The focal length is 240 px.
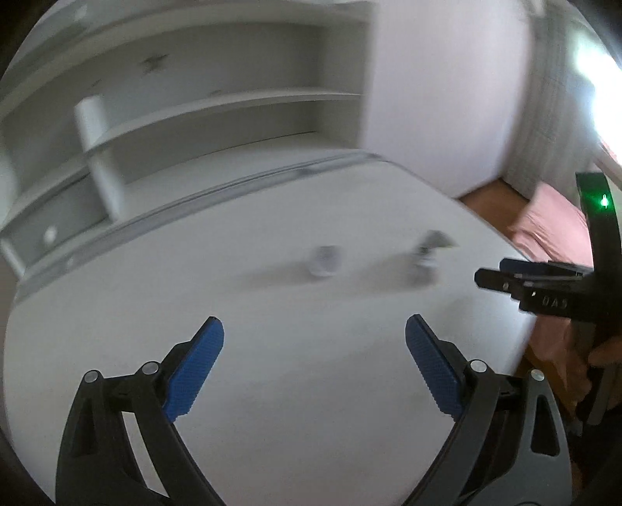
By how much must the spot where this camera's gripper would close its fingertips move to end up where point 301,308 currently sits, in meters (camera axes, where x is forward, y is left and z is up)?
(0.080, 0.009, -0.015)

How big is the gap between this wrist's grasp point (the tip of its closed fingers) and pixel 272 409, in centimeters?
8.6

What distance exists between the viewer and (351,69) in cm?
38.0

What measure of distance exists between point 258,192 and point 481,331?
343 millimetres

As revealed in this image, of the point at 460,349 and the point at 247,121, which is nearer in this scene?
the point at 460,349

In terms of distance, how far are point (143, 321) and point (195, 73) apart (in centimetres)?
43.0

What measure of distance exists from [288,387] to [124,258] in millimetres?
254

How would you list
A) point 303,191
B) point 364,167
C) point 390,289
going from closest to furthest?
point 390,289 < point 303,191 < point 364,167

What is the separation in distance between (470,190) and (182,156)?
2093mm

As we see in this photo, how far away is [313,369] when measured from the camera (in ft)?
0.560

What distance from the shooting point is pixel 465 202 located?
5.548ft

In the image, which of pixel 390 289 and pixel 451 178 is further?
pixel 451 178

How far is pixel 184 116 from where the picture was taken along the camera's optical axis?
0.262 metres

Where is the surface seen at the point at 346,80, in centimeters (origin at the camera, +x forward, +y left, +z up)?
(40.4, -7.4, 36.1)

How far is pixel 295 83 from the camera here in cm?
44.5

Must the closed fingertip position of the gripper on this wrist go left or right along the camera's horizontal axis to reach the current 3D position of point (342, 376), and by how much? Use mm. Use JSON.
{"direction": "right", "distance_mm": 24}

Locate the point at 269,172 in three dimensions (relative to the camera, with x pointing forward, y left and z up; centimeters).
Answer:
(38.9, 7.3, 13.7)

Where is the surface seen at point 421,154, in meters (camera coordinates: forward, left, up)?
(0.955, -0.507, 0.451)

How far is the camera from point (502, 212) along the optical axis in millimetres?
1638

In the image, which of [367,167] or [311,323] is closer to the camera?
[311,323]

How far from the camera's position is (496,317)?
0.200m

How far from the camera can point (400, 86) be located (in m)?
0.638

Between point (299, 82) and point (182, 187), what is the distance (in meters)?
0.350

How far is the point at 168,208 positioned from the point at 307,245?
0.740ft

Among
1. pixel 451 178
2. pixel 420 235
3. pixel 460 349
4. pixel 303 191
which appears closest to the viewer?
pixel 460 349

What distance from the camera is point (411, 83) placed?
2.133 ft

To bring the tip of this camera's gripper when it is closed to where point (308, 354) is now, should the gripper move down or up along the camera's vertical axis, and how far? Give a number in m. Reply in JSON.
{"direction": "down", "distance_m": 0.047}
